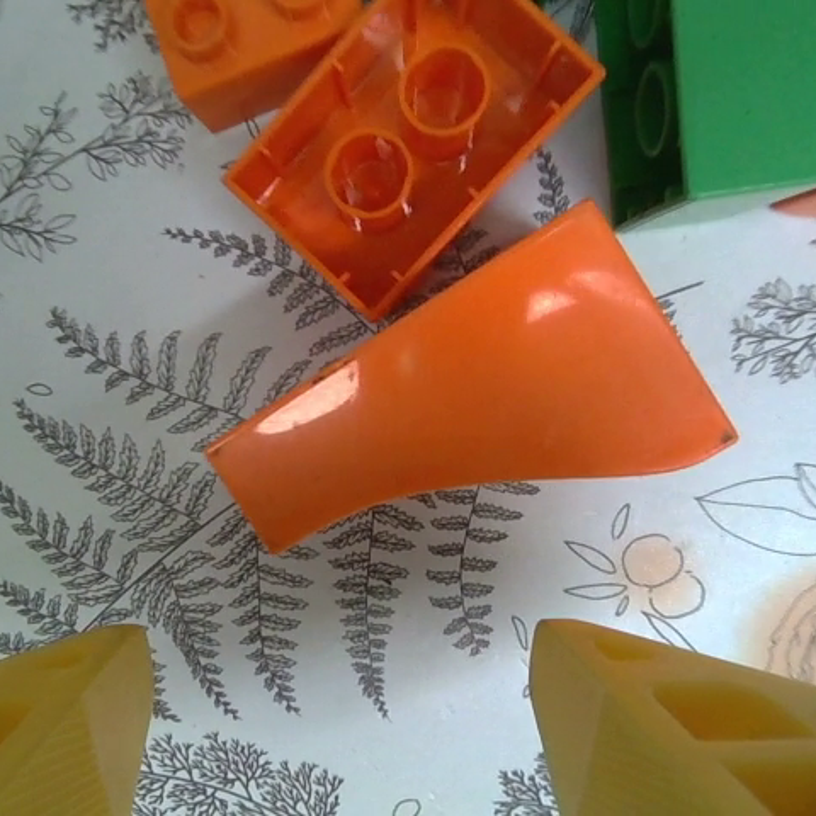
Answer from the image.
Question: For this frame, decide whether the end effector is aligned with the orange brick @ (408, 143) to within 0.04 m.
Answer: No.

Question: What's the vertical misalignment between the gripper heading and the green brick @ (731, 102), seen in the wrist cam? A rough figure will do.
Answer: 0.07 m up.

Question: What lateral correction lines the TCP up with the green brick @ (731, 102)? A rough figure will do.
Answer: 0.05 m to the right.

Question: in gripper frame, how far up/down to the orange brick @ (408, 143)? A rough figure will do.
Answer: 0.06 m up.

